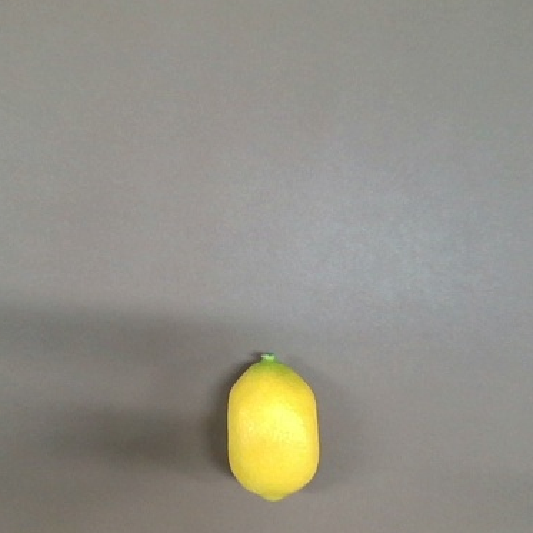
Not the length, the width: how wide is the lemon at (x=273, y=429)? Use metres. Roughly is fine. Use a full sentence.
The lemon at (x=273, y=429) measures 0.06 metres across.

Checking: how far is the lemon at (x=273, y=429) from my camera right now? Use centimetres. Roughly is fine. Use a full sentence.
From where the picture was taken, the lemon at (x=273, y=429) is about 33 centimetres away.

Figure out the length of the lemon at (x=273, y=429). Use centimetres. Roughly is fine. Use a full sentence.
In real life, the lemon at (x=273, y=429) is about 9 centimetres long.

